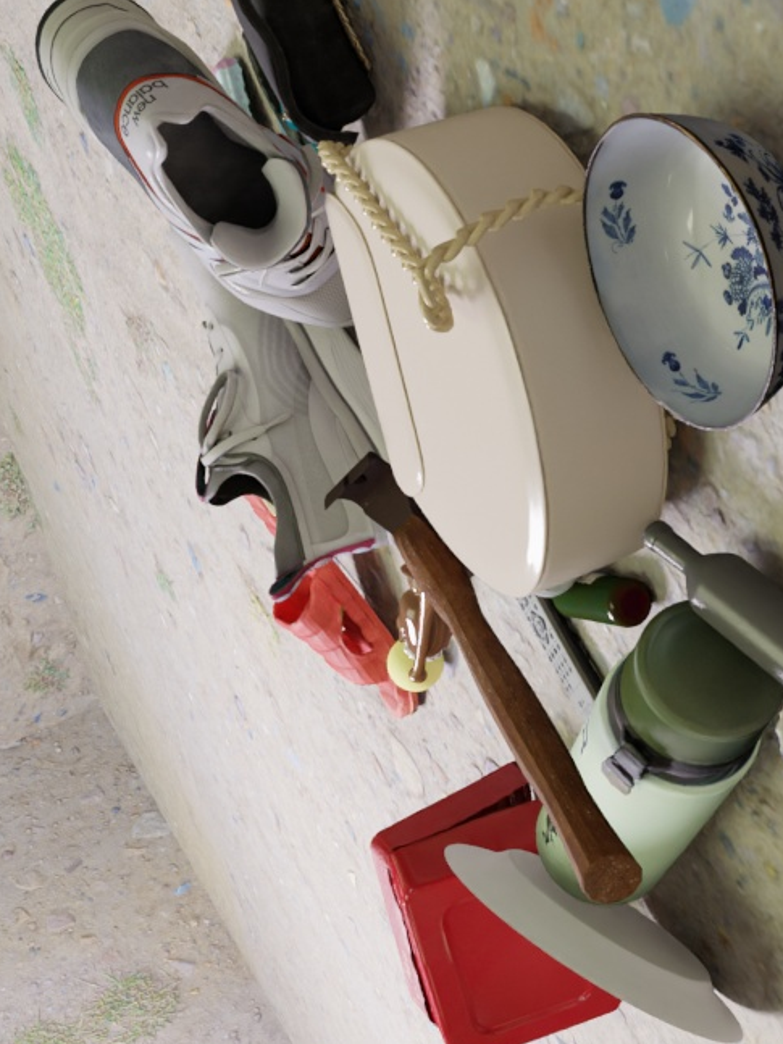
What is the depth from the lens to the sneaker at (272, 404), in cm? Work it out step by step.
Opposite edges: (187, 253), (281, 597)
Actual size across the view ≈ 21.7 cm
Size in pixels = √((281 − 187)² + (597 − 253)²) = 357 px
Focal length ≈ 1480 px
Distance = focal length × actual size ÷ size in pixels = 1480 × 21.7 ÷ 357 = 90.0 cm
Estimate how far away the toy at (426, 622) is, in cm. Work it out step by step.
Opposite edges: (413, 573), (412, 692)
Actual size across the view ≈ 7.8 cm
Size in pixels = √((413 − 412)² + (692 − 573)²) = 119 px
Distance = focal length × actual size ÷ size in pixels = 1480 × 7.8 ÷ 119 = 97.0 cm
